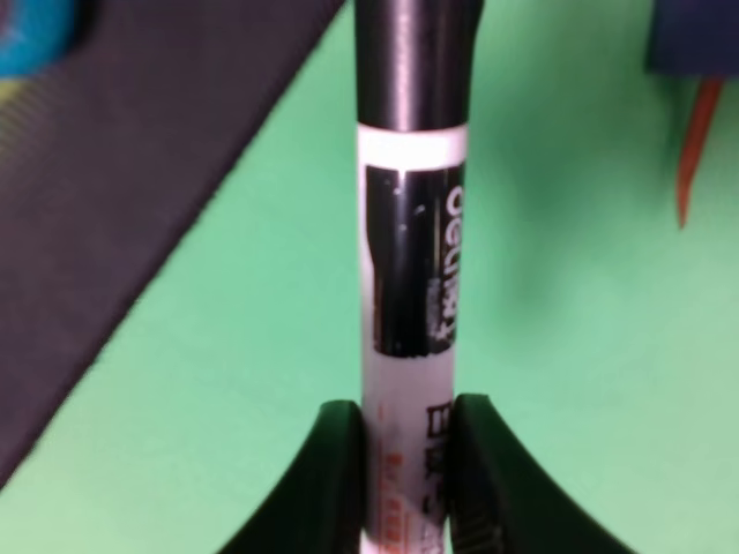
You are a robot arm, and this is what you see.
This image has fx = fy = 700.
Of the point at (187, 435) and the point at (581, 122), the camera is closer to the point at (581, 122).
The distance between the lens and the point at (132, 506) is 26 centimetres.
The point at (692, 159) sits 21 centimetres from the camera.
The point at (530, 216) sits 22 centimetres from the camera.
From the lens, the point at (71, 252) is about 22 centimetres away.
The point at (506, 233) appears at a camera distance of 22 centimetres.
